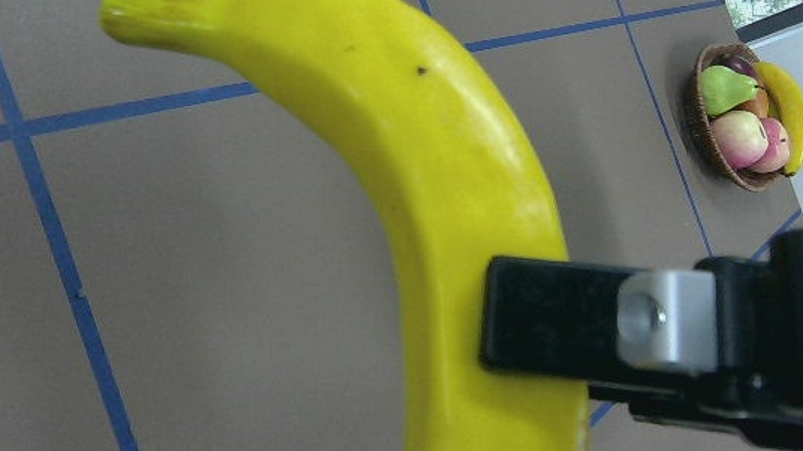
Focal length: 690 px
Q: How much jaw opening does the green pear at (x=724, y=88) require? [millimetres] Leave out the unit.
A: 65
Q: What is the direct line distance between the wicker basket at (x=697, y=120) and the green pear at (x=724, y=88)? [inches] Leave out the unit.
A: 2.2
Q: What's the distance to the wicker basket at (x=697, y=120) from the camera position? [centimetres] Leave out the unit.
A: 99.5
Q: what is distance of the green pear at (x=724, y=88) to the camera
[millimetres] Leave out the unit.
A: 982
